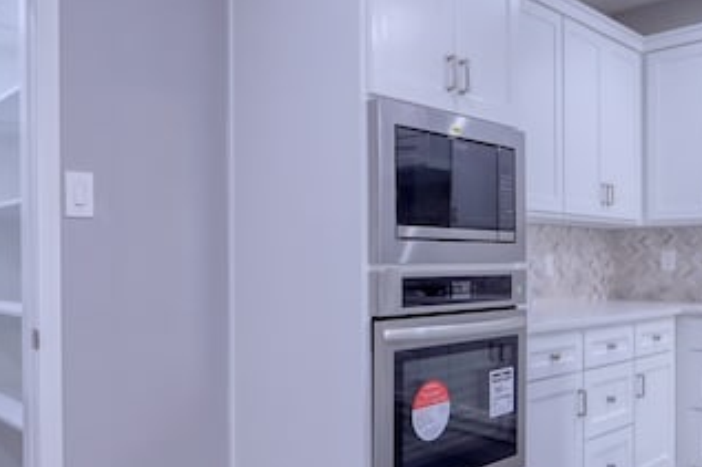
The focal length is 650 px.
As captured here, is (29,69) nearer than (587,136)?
Yes

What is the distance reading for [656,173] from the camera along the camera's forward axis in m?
3.83

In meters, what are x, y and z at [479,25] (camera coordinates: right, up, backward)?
(0.43, 0.70, -2.24)

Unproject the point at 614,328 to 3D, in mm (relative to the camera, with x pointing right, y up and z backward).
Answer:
(1193, -436, -2971)

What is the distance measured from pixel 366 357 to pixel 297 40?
1000mm

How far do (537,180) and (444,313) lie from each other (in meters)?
1.29

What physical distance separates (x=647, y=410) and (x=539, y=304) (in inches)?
30.0

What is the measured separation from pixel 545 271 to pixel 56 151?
276 centimetres

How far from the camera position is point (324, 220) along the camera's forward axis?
1.96 metres

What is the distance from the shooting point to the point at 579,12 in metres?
3.37

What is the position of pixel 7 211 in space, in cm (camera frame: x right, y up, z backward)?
(-146, 9, -277)

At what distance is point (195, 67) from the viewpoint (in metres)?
2.24

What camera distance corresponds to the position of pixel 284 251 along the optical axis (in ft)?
6.87

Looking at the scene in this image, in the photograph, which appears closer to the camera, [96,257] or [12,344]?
[96,257]

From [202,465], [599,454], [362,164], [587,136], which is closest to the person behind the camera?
[362,164]

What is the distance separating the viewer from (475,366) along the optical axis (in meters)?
2.13

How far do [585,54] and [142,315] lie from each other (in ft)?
8.53

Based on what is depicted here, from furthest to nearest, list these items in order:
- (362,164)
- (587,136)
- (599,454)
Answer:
(587,136) → (599,454) → (362,164)

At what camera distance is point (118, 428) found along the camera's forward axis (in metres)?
2.00

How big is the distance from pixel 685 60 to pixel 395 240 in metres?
2.71

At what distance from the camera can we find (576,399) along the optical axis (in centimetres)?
274

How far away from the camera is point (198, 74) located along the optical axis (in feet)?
7.38

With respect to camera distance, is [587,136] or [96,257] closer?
[96,257]
